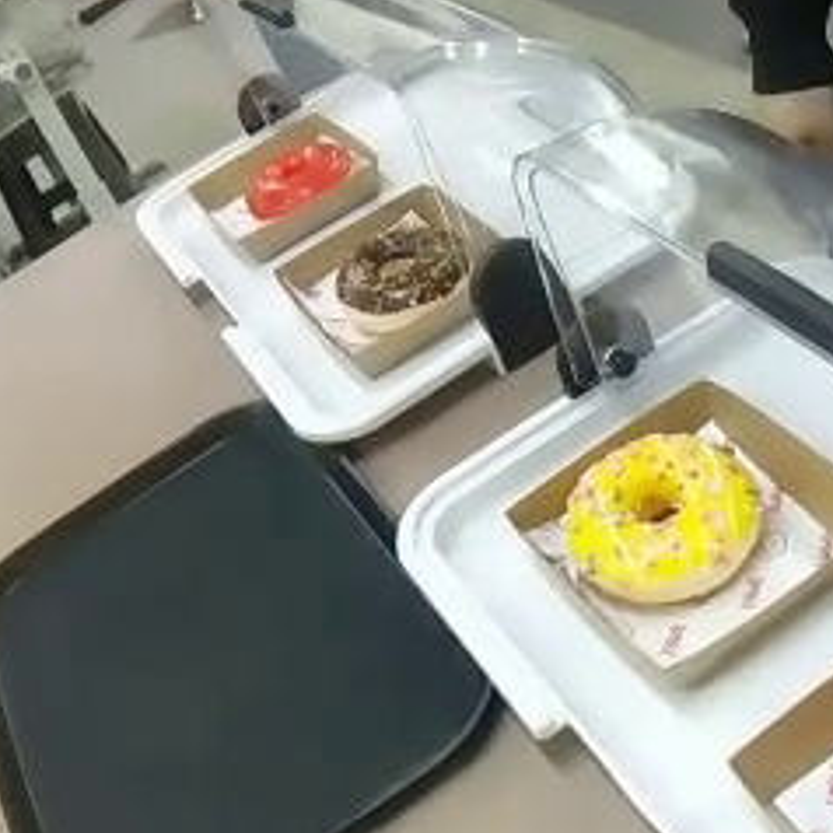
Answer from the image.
From this view, does the yellow donut appear wider than 3.9 centimetres? Reply YES or NO.

YES

Relative position in the image: is the black tray at (215, 677) right or left of the yellow donut?

left

Starting from the yellow donut, which way in the image do you go to reach the black tray at (215, 677): up or down?

down

